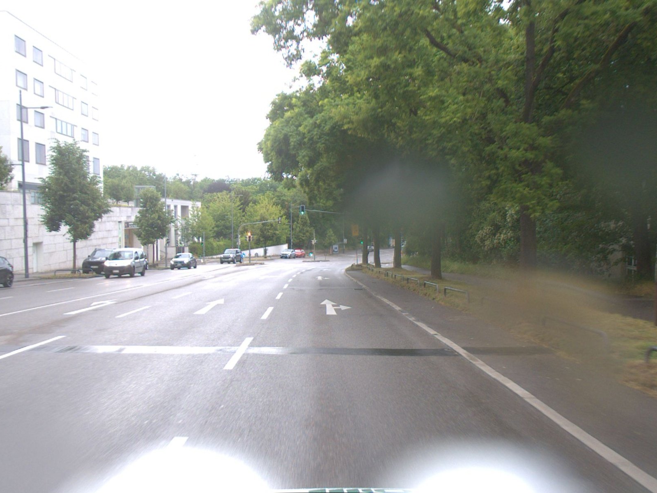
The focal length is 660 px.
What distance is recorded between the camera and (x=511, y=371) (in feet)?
28.8

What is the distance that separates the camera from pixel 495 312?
47.6ft

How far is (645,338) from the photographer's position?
10607mm

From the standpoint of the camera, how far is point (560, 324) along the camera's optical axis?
12163 millimetres

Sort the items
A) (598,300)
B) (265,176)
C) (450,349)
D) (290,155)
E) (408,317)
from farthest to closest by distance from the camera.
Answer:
(265,176) > (290,155) > (598,300) > (408,317) > (450,349)

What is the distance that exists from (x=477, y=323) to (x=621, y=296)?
26.3 feet

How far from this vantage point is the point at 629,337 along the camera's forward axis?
1064 centimetres

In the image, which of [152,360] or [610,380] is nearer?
[610,380]

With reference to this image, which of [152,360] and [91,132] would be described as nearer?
[152,360]

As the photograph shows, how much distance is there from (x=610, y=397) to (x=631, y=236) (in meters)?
16.4

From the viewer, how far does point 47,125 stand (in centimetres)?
6612

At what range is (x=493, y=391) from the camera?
752 centimetres

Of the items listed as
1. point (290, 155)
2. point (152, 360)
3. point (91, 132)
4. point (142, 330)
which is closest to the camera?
point (152, 360)

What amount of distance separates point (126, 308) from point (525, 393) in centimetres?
1365

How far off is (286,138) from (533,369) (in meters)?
14.6

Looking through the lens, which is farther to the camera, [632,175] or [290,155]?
[290,155]

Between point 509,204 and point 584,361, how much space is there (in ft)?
22.2

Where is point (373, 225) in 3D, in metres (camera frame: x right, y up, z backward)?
(3.46, 1.57, -51.40)

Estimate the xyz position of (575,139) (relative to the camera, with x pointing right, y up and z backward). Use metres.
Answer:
(5.40, 2.23, -14.50)

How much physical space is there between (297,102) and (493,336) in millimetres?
16062

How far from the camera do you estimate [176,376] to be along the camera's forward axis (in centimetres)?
835

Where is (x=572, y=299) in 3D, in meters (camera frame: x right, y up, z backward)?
(7.13, -1.49, -19.42)

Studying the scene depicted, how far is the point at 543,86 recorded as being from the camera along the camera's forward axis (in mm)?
17648
